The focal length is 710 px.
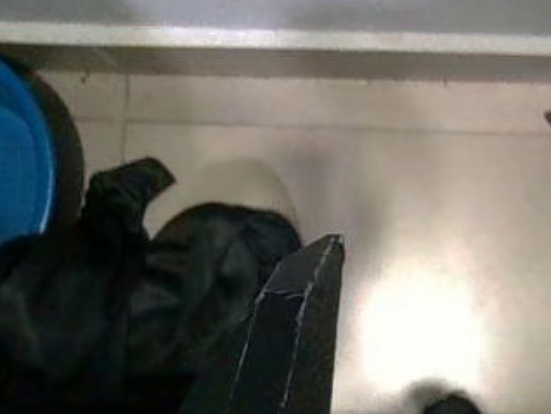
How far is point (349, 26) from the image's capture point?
605mm

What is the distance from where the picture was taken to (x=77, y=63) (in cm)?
74.0

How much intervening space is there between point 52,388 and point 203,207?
0.20m

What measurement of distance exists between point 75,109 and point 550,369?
0.56 metres

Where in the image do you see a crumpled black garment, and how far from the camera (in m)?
(123, 295), 0.665 m

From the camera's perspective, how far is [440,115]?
28.25 inches

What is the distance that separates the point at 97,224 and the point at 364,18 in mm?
318

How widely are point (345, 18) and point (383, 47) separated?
0.06 metres

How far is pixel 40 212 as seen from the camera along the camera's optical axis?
26.06 inches

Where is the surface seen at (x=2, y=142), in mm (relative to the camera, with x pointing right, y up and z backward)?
(-273, 66, -764)

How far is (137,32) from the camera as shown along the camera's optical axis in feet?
2.15

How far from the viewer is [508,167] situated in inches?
27.74

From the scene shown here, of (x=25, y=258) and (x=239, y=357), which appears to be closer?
(x=239, y=357)

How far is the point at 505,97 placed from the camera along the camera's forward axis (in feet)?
2.33

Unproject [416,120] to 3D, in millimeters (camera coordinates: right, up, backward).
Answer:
(146, 90, -721)

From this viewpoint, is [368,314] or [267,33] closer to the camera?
[267,33]

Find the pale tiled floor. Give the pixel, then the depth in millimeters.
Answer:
(520, 226), 699 millimeters

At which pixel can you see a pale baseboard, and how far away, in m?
(382, 42), 0.621 m

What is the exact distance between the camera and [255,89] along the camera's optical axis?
29.43 inches

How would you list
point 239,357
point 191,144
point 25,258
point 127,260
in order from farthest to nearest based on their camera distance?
1. point 191,144
2. point 127,260
3. point 25,258
4. point 239,357
